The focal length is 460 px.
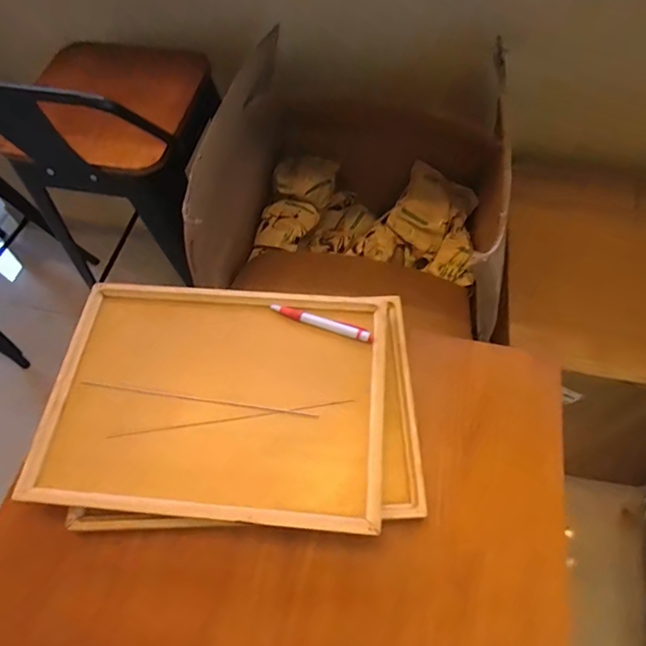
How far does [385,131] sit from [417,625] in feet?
3.08

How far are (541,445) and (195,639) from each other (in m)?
0.40

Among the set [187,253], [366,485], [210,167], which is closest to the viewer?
[366,485]

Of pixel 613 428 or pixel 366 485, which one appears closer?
pixel 366 485

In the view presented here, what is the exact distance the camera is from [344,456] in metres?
0.49

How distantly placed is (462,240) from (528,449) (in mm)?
547

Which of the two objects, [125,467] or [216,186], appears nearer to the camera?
[125,467]

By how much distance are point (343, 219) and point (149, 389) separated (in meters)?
0.73

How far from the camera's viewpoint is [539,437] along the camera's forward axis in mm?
506

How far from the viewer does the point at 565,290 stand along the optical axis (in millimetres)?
842

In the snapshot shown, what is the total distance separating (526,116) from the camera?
43.73 inches

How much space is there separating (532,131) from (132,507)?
1171 mm

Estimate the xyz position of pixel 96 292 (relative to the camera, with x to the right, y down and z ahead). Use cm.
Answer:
(-27.9, -3.7, 56.8)

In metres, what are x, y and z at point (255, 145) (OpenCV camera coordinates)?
(-0.131, -0.340, 0.885)

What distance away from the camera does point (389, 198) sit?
1.13 meters

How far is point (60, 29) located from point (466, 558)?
1288mm

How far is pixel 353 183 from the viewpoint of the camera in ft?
3.58

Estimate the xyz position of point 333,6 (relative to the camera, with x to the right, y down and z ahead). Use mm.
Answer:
(19, -577, 840)

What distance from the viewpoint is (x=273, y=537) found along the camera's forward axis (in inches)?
18.88

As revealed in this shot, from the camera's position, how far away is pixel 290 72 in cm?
88.8

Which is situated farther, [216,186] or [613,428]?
[613,428]

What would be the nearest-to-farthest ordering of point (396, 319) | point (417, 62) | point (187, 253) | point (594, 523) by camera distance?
point (396, 319) < point (187, 253) < point (417, 62) < point (594, 523)

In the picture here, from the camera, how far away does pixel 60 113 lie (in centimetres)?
63.8
